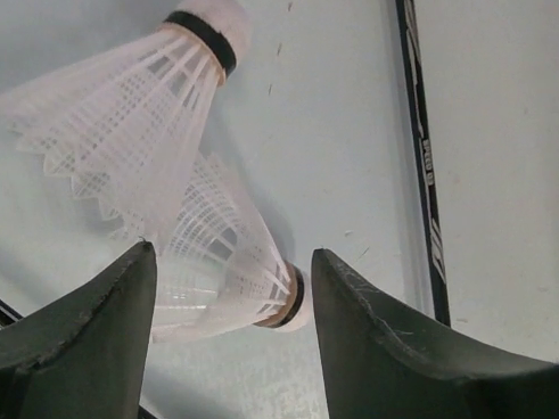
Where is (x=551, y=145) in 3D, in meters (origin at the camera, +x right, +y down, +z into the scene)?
(0.132, -0.031, 0.248)

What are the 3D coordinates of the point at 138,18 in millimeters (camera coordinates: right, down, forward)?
(-46, -63, 156)

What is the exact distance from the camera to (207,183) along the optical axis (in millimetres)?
179

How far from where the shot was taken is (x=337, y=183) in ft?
0.671

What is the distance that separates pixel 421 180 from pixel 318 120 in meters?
0.055

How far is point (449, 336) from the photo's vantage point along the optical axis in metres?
0.087

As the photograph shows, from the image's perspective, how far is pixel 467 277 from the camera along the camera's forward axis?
250 millimetres

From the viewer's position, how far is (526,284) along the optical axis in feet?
0.882

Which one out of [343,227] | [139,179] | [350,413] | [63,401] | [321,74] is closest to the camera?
[63,401]

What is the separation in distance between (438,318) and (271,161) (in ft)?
0.377

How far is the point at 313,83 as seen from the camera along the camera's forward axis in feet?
0.616

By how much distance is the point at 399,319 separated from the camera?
0.094 m

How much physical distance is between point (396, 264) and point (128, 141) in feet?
0.436

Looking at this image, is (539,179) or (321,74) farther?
(539,179)

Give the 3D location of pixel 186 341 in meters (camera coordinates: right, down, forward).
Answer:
(-0.038, 0.053, 0.196)

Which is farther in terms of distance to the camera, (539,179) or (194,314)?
(539,179)

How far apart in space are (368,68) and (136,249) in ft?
0.380

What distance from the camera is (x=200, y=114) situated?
167 millimetres

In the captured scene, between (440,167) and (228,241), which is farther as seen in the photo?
(440,167)

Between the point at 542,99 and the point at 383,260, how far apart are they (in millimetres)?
107

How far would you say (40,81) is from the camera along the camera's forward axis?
0.149 metres

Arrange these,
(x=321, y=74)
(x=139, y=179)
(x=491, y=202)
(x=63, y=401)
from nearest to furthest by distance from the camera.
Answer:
(x=63, y=401) < (x=139, y=179) < (x=321, y=74) < (x=491, y=202)

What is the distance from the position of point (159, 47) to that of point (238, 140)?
45 millimetres
